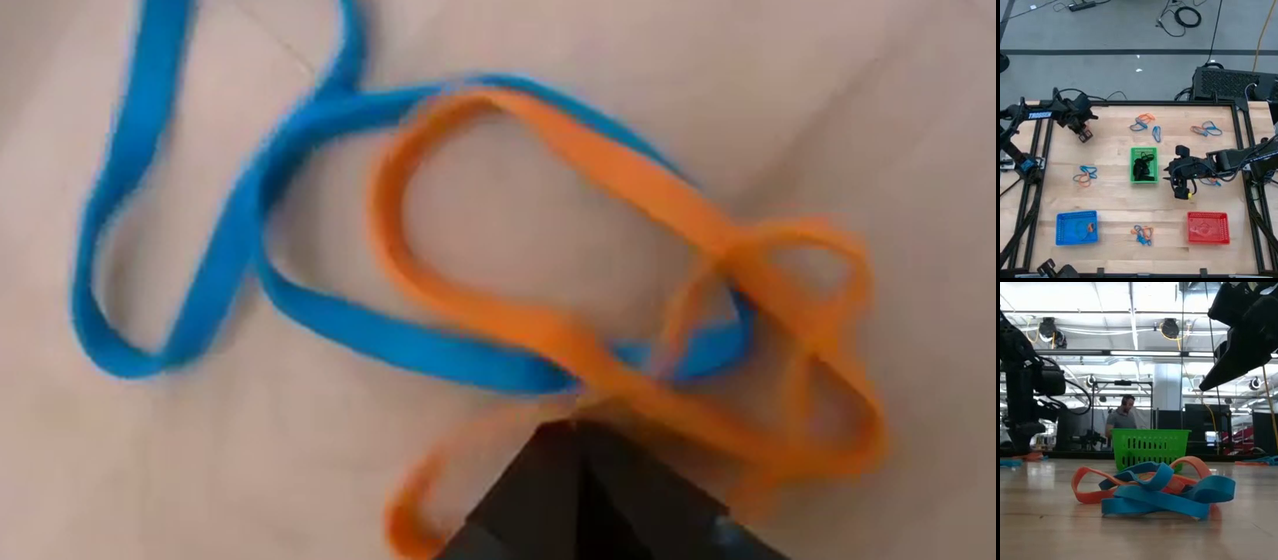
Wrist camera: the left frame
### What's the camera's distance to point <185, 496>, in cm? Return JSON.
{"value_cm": 11.9}

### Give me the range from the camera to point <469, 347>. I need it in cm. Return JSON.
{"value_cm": 10.1}

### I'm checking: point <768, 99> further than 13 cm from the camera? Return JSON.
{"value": false}

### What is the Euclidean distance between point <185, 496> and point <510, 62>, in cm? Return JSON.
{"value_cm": 8.4}

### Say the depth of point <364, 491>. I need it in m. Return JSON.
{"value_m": 0.112}

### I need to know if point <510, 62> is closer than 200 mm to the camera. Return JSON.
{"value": true}

